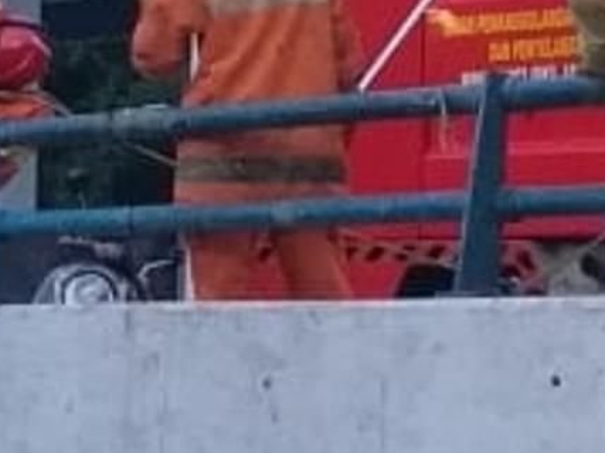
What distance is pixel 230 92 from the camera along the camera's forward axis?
15.2 metres

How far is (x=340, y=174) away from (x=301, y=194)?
0.21 meters

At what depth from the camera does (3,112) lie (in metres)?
17.3

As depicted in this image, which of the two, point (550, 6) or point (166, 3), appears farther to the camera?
point (550, 6)

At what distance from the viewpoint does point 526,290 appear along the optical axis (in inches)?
625

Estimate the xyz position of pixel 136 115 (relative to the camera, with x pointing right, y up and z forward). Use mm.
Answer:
(-427, 286, 15093)

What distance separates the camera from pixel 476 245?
13497 mm

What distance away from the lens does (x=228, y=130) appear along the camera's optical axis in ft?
48.1

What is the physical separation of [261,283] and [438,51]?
4.40 meters

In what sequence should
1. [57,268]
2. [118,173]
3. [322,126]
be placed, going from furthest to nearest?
[118,173] > [57,268] > [322,126]

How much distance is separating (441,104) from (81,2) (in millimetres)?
25095

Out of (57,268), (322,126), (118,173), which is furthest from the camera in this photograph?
(118,173)

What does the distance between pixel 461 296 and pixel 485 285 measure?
227 mm

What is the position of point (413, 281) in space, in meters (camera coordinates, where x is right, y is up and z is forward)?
(0.35, -0.17, 18.62)

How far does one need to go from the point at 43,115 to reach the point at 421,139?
2604 millimetres

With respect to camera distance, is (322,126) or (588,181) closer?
(322,126)

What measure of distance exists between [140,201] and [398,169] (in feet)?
23.3

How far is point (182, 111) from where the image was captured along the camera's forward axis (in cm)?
1486

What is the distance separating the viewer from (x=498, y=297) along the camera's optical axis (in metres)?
13.2

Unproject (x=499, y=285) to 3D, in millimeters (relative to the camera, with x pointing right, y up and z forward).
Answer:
(469, -140, 13995)

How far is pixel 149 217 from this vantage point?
14857mm

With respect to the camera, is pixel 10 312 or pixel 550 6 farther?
pixel 550 6

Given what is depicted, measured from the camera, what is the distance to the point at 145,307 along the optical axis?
14.6m
